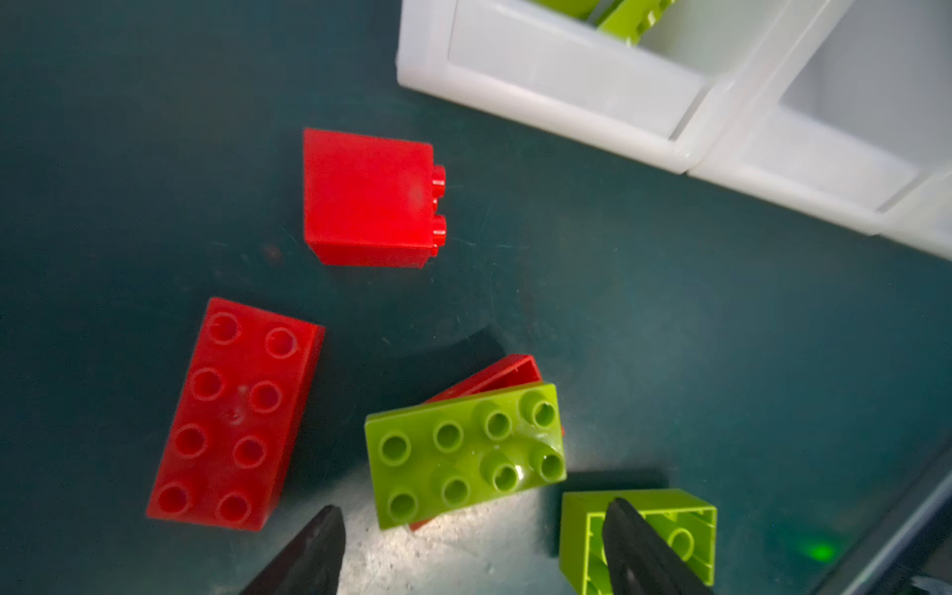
The distance from the camera to the red cube at (223, 469) is 10.2 cm.
End to end, the green brick at (454, 453) spans about 6.3 cm.
The green brick at (454, 453) lies at roughly 10.5 cm from the camera.
The segment joining the green brick at (454, 453) and the red cube at (223, 469) has a length of 7.1 cm.
